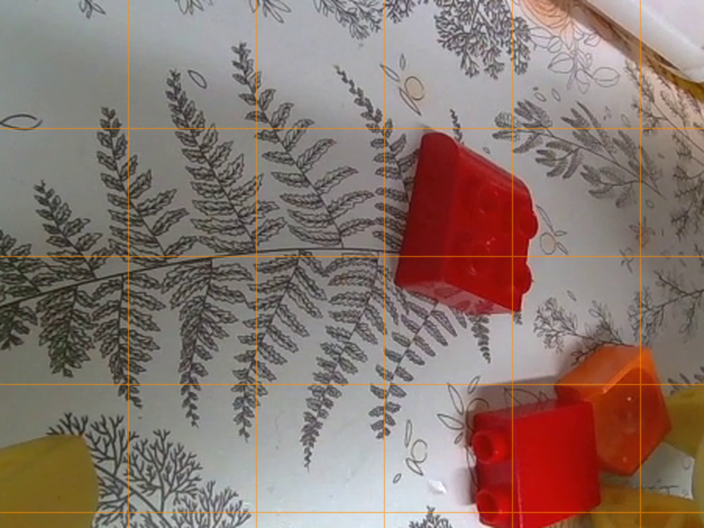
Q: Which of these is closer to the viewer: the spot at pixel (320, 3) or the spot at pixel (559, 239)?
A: spot at pixel (320, 3)
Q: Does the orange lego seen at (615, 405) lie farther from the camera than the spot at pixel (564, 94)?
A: No.
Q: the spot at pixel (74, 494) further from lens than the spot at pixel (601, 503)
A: No.
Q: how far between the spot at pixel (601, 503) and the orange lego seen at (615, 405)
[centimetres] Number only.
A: 3.1
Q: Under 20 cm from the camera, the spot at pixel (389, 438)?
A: Yes.
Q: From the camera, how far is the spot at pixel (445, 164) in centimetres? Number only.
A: 16.6
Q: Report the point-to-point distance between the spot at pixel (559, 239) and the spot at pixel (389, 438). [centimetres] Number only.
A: 9.9
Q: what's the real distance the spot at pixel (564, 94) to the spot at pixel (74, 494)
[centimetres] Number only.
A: 20.6
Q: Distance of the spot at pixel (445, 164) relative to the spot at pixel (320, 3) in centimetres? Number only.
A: 5.6
